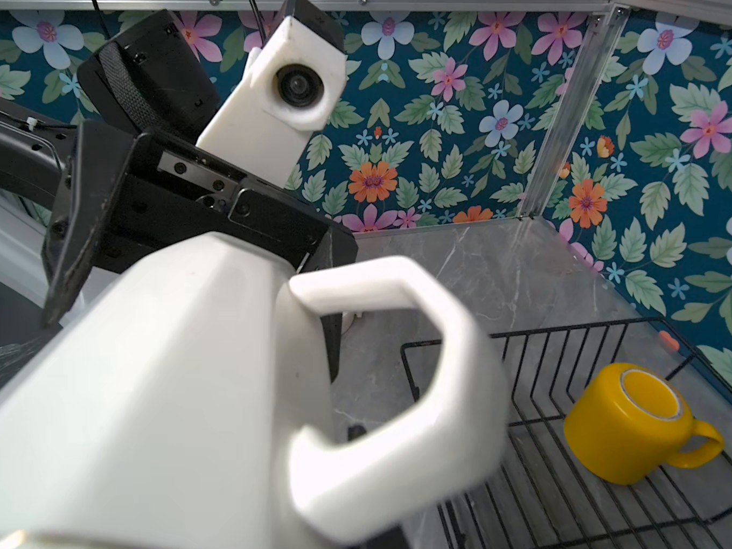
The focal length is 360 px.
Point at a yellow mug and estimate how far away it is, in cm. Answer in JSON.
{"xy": [630, 422], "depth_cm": 34.4}
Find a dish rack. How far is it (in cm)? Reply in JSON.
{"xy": [544, 516], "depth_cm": 38.3}
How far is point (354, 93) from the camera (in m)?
0.645
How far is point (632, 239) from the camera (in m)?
0.626
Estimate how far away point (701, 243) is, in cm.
52.5
